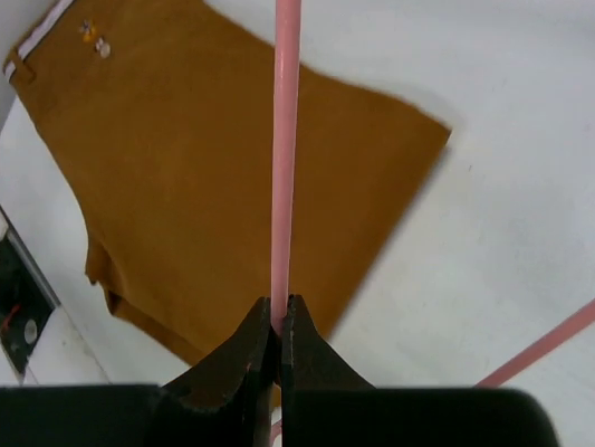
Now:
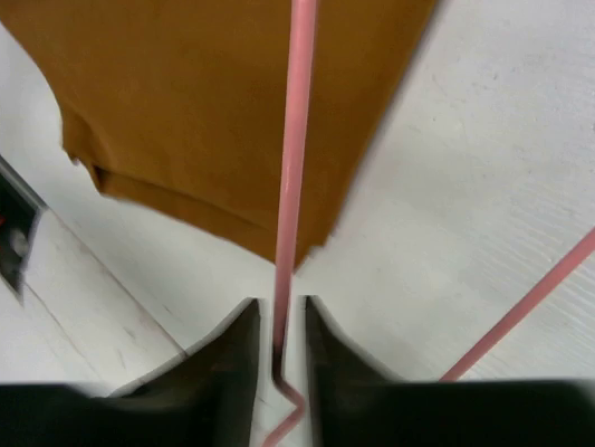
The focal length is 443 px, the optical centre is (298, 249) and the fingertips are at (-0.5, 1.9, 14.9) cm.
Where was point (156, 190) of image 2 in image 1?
[159, 326]
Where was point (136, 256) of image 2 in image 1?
[133, 372]
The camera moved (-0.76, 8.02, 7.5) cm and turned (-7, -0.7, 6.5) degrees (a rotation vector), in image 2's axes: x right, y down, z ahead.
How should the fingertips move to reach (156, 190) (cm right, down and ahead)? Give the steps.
Match in image 1: (159, 326)
Lens distortion: small
With the camera's turn undone = (159, 326) rotated by (7, 0.7, -6.5) degrees = (173, 286)
Parallax in y = 286 − 190 = 96 px
Pixels from centre = 286 − 249 = 37 px
Depth = (focal length × move down − pixels from centre × move ahead) / parallax = (443 × 8.02 − 37 × 7.5) / 96 = (3552.86 − 277.5) / 96 = 3275.36 / 96 = 34.1 cm
Right of the camera = (x − centre x) × depth / focal length = (156 − 298) × 34.1 / 443 = -10.9 cm
Down from the camera = (y − centre y) × depth / focal length = (190 − 249) × 34.1 / 443 = -4.5 cm
Offset = (right, down, depth) − fingertips = (-10.9, -4.5, 34.1) − (-0.5, 1.9, 14.9) = (-10.4, -6.4, 19.2) cm
Is that point where the fingertips would close? no
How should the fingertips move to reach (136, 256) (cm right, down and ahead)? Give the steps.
Match in image 1: (133, 372)
Lens distortion: small
With the camera's turn undone = (133, 372) rotated by (7, 0.7, -6.5) degrees = (155, 332)
Parallax in y = 332 − 256 = 76 px
Pixels from centre = 332 − 249 = 83 px
Depth = (focal length × move down − pixels from centre × move ahead) / parallax = (443 × 8.02 − 83 × 7.5) / 76 = (3552.86 − 622.5) / 76 = 2930.36 / 76 = 38.6 cm
Right of the camera = (x − centre x) × depth / focal length = (136 − 298) × 38.6 / 443 = -14.1 cm
Down from the camera = (y − centre y) × depth / focal length = (256 − 249) × 38.6 / 443 = 0.6 cm
Offset = (right, down, depth) − fingertips = (-14.1, 0.6, 38.6) − (-0.5, 1.9, 14.9) = (-13.6, -1.3, 23.7) cm
Is that point where the fingertips would close? no
